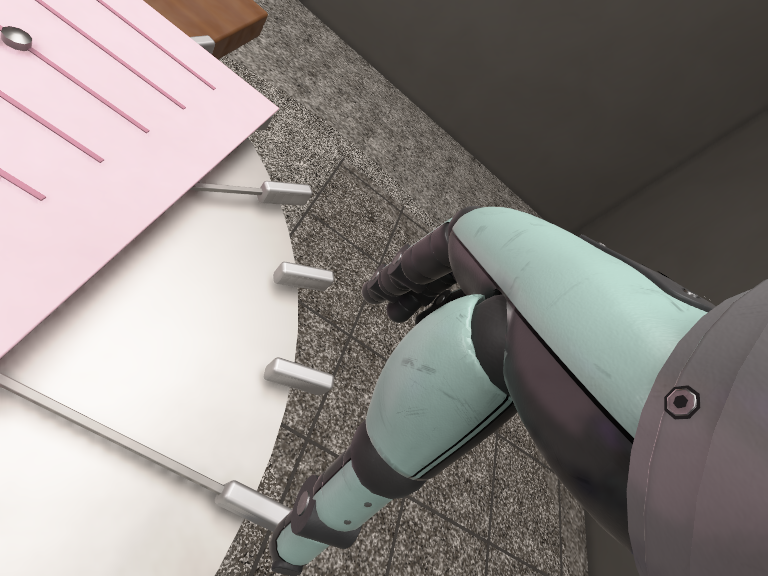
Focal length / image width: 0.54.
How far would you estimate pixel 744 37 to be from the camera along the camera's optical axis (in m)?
1.996

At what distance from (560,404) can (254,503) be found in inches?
11.73

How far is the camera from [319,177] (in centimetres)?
175.0

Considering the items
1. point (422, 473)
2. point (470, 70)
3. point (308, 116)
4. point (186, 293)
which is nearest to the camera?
point (422, 473)

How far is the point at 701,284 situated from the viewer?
1.873 m

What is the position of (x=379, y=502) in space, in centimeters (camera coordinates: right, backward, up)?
(-0.1, -11.4, -5.8)

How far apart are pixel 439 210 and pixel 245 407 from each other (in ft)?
6.317

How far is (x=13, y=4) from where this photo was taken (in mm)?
375

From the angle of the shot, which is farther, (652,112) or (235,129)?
(652,112)

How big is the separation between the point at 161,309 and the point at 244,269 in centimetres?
8.9

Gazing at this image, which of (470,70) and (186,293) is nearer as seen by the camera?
(186,293)

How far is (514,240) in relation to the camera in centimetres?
9.9

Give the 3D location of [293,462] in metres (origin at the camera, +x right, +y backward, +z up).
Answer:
(-0.240, -1.123, -0.462)

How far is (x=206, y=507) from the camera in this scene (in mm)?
307

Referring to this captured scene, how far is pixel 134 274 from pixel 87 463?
5.89 inches

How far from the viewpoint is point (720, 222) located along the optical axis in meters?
1.985

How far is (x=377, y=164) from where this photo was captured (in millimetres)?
2046

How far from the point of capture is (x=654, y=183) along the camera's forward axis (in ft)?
8.332

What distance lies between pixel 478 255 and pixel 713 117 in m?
2.891

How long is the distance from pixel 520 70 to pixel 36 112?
248.1 cm

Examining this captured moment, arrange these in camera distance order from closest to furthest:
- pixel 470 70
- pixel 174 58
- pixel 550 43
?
pixel 174 58, pixel 550 43, pixel 470 70

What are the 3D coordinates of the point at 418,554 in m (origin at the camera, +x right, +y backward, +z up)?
(0.098, -1.202, -0.756)

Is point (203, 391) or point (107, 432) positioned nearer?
point (107, 432)
